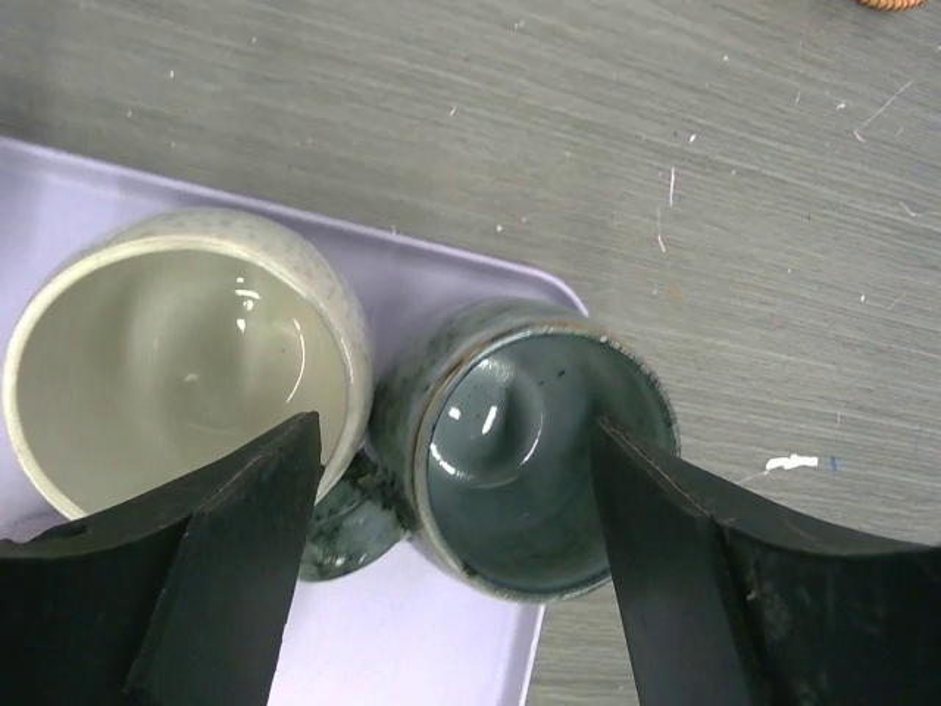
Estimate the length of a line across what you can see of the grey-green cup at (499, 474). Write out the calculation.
True size ≈ 8.1 cm
Edges: (451, 571), (580, 313)
Size in the image = √((580 − 451)² + (571 − 313)²) = 288 px
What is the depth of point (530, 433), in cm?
24.1
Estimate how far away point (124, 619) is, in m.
0.06
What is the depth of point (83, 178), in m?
0.20
